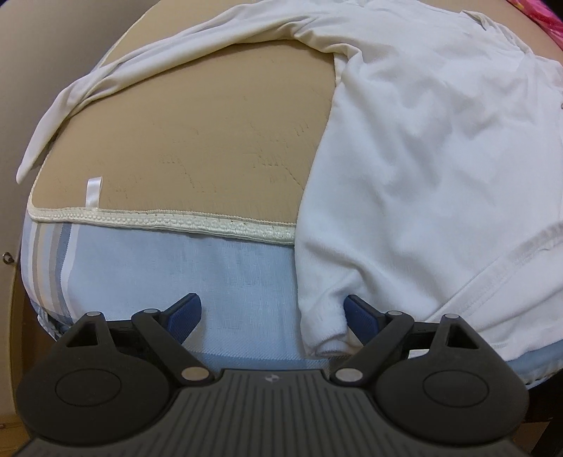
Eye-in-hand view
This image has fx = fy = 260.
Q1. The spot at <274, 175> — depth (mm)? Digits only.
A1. 211

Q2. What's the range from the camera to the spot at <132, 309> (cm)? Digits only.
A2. 20.0

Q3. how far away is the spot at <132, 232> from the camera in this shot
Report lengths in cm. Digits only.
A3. 21.9

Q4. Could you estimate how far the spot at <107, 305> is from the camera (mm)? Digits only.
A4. 203

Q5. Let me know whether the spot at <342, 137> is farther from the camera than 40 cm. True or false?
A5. false

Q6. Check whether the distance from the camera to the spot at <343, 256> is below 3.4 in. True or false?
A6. false

